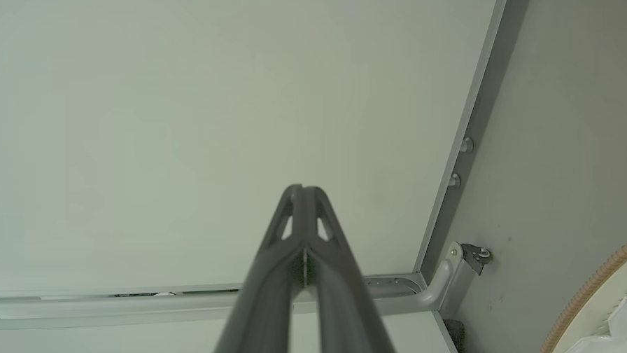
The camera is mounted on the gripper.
The distance between the lens and pixel 574,292 is 564 millimeters.
Taking depth into account, pixel 585,6 and pixel 607,153 are 223 millimeters apart.
Pixel 607,153 is at a depth of 499 millimeters.
The camera sees pixel 585,6 at a depth of 515 millimeters.
The camera sees pixel 215,173 at a depth of 715 millimeters.
Relative to the camera, pixel 418,319 sits at a depth of 835 millimeters.
